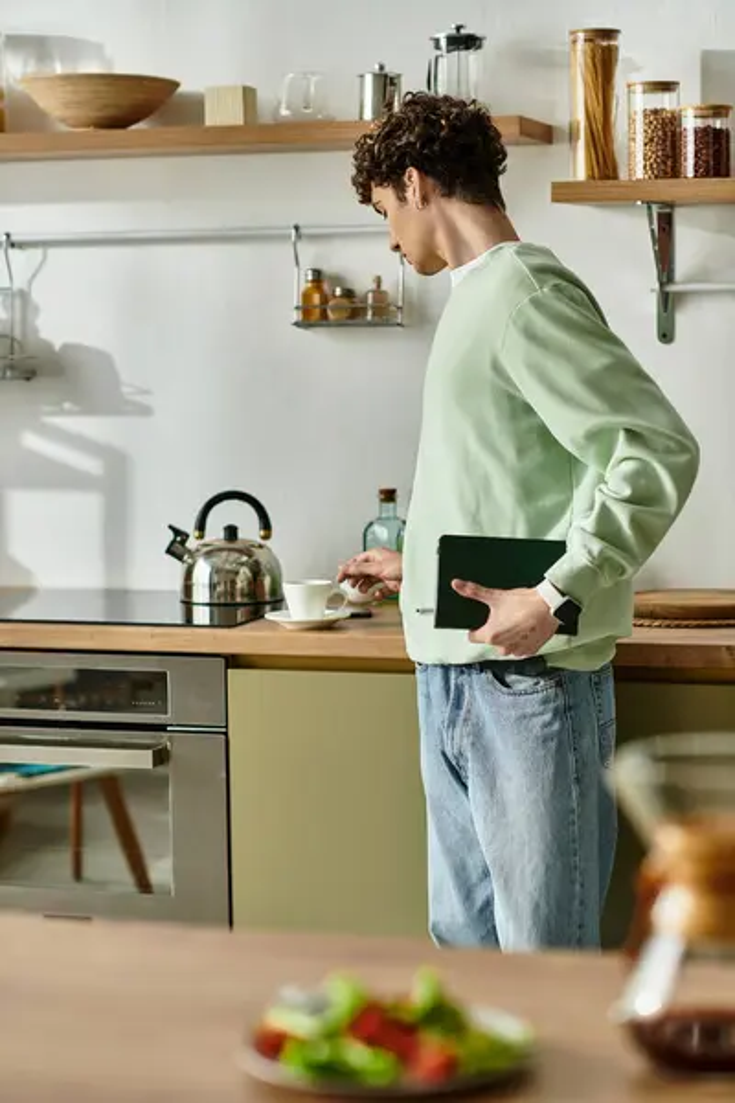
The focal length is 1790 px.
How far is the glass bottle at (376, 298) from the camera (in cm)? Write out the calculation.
Endpoints: (377, 275), (378, 322)
Actual span ≈ 9.4 cm
Span in pixels = √((378 - 377)² + (322 - 275)²) = 47 px
Distance = focal length × actual span / span in pixels = 1790 × 9.4 / 47 = 358.0 cm
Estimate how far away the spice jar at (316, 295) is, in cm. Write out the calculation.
Endpoints: (316, 268), (312, 323)
Actual span ≈ 11.2 cm
Span in pixels = √((316 - 312)² + (323 - 268)²) = 55 px
Distance = focal length × actual span / span in pixels = 1790 × 11.2 / 55 = 364.5 cm
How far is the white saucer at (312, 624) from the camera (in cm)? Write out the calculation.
Endpoints: (264, 618), (350, 615)
Actual span ≈ 15.1 cm
Span in pixels = √((350 - 264)² + (618 - 615)²) = 86 px
Distance = focal length × actual span / span in pixels = 1790 × 15.1 / 86 = 314.3 cm
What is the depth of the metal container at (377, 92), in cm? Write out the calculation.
Endpoints: (380, 62), (379, 119)
Actual span ≈ 11.2 cm
Span in pixels = √((380 - 379)² + (119 - 62)²) = 57 px
Distance = focal length × actual span / span in pixels = 1790 × 11.2 / 57 = 351.7 cm
